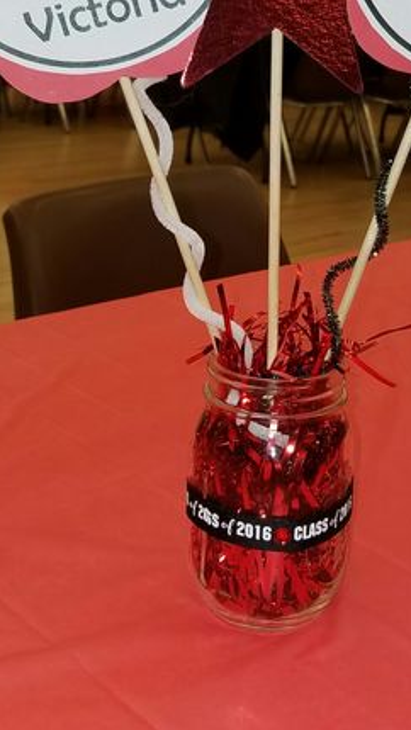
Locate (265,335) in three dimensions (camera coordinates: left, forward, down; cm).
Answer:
(-4, 75, -2)

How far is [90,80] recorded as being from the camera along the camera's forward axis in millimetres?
750

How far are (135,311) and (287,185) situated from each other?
4.43 m

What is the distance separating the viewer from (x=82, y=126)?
7.55m

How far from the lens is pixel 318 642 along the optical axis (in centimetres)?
71

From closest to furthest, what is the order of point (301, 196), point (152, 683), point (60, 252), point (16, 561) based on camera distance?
point (152, 683) < point (16, 561) < point (60, 252) < point (301, 196)

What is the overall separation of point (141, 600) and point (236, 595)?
69 millimetres

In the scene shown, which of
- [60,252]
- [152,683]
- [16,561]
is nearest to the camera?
[152,683]

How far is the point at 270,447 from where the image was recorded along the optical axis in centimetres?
68

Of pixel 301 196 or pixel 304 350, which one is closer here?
pixel 304 350

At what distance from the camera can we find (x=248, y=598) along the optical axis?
715 millimetres

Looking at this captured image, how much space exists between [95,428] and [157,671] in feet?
1.14

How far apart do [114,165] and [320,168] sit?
110 centimetres

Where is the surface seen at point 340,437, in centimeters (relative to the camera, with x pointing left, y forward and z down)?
(-8, 70, 4)

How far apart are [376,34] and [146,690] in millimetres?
419

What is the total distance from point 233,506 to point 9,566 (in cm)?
19

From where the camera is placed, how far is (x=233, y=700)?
659mm

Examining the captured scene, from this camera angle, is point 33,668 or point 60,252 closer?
point 33,668

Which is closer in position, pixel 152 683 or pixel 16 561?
pixel 152 683

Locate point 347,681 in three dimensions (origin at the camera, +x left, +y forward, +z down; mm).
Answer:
(-80, 671, 176)

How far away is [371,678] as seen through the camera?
2.21 ft

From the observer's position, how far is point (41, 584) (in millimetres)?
775

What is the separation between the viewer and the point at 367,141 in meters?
6.11
